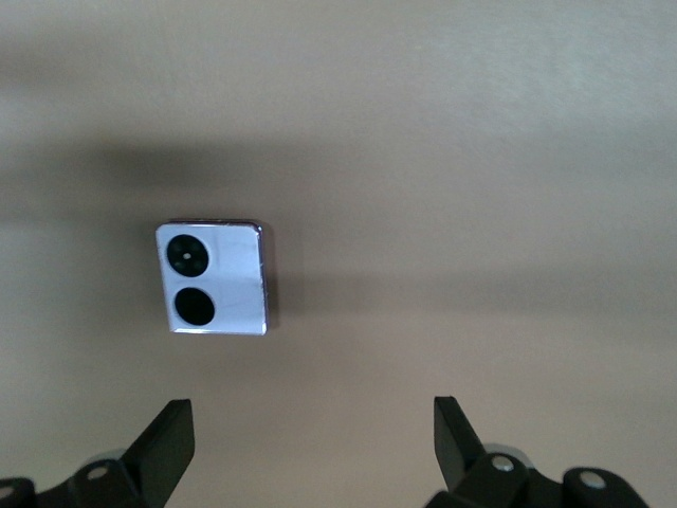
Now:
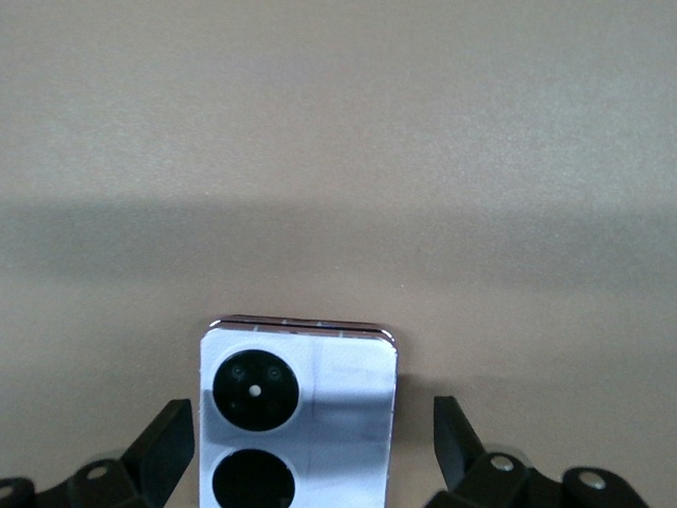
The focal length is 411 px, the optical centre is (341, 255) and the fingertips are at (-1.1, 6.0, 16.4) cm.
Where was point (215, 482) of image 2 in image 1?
[175, 304]
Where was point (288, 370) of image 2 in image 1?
[202, 245]
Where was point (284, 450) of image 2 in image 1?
[207, 287]
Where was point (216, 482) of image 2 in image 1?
[175, 304]
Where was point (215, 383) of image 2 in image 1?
[166, 252]
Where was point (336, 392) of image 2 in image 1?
[229, 255]
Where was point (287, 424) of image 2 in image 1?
[206, 273]
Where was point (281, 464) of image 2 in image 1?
[207, 295]
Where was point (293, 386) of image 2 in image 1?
[206, 253]
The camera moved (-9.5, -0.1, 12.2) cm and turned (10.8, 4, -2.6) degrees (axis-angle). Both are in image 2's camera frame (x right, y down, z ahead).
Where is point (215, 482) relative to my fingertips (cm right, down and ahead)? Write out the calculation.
Match in image 1: (175, 304)
Lens distortion: small
Corrected for the turn = (175, 304) rotated by (-10.8, -4, 2.6) degrees = (129, 379)
Disparity in y = 379 - 482 = -103 px
Pixels from centre = 379 - 255 = 124 px
Depth = (focal length · move down - pixels from centre · move ahead) / disparity = (411 · (-0.1) - 124 · 12.2) / (-103) = (-41.1 - 1512.8) / (-103) = -1553.9 / (-103) = 15.1 cm
Right of the camera = (x - centre x) · depth / focal length = (215 - 341) · 15.1 / 411 = -4.6 cm
Down from the camera = (y - centre y) · depth / focal length = (482 - 255) · 15.1 / 411 = 8.3 cm
Offset = (right, down, depth) - fingertips = (-4.6, 8.3, 15.1) - (-1.1, 6.0, 16.4) = (-3.5, 2.3, -1.3) cm
Between the fingers? no
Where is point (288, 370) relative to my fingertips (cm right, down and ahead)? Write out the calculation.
Match in image 1: (202, 245)
Lens distortion: small
Corrected for the turn = (202, 245) rotated by (-10.8, -4, 2.6) degrees = (166, 317)
Disparity in x = 166 - 288 = -122 px
Pixels from centre = 166 - 341 = -175 px
Depth = (focal length · move right - pixels from centre · move ahead) / disparity = (411 · (-9.5) - (-175) · 12.2) / (-122) = (-3904.5 - (-2135)) / (-122) = -1769.5 / (-122) = 14.5 cm
Right of the camera = (x - centre x) · depth / focal length = (288 - 341) · 14.5 / 411 = -1.9 cm
Down from the camera = (y - centre y) · depth / focal length = (370 - 255) · 14.5 / 411 = 4.1 cm
Offset = (right, down, depth) - fingertips = (-1.9, 4.1, 14.5) - (-1.1, 6.0, 16.4) = (-0.8, -1.9, -1.9) cm
Between the fingers? no
